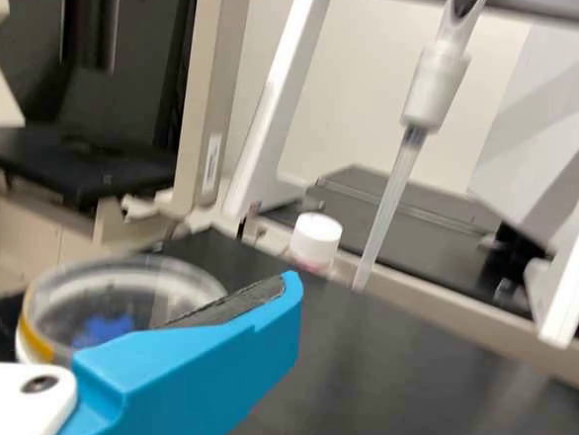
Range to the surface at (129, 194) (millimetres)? 385 mm
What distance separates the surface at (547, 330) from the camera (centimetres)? 30.4 cm
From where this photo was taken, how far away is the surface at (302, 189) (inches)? 20.6 in
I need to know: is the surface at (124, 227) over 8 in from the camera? Yes
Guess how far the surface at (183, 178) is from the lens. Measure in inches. 14.9 in
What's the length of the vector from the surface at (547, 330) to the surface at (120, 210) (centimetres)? 33.9 cm
